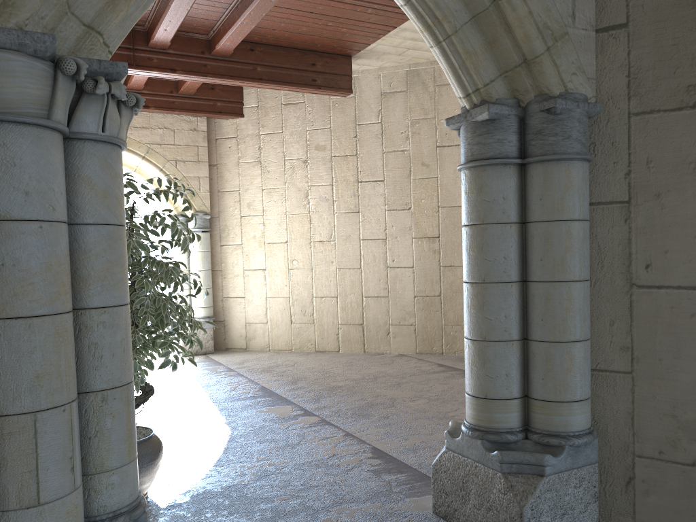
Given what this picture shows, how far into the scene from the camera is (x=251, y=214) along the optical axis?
24.8 feet

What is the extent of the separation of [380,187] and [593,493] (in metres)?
5.12

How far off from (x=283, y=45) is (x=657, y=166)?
4701 millimetres

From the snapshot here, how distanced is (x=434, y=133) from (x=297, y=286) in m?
2.44

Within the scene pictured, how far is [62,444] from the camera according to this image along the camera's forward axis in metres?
1.52

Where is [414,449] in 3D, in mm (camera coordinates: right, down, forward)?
(403, 968, 3629)

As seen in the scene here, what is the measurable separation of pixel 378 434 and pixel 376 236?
11.6ft

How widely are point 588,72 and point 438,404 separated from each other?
2.93 metres

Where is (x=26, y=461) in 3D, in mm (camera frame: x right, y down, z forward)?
(-777, 417, 1454)

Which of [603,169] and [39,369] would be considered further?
[603,169]

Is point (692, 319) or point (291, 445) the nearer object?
point (692, 319)

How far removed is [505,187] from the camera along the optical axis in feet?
7.68

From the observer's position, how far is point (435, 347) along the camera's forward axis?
6988 millimetres

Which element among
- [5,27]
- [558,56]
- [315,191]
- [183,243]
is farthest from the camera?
[315,191]

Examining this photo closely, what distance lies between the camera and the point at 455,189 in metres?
6.80

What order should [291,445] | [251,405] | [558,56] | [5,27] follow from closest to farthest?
[5,27]
[558,56]
[291,445]
[251,405]

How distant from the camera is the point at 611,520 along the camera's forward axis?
8.15 feet

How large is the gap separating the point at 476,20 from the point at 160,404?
154 inches

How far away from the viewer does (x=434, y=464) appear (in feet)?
8.86

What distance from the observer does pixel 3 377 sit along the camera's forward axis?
143cm

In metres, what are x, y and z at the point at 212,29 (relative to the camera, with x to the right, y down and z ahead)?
(-1.27, -2.43, 5.63)

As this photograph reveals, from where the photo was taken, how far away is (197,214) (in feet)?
24.3

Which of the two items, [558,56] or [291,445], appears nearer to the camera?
[558,56]
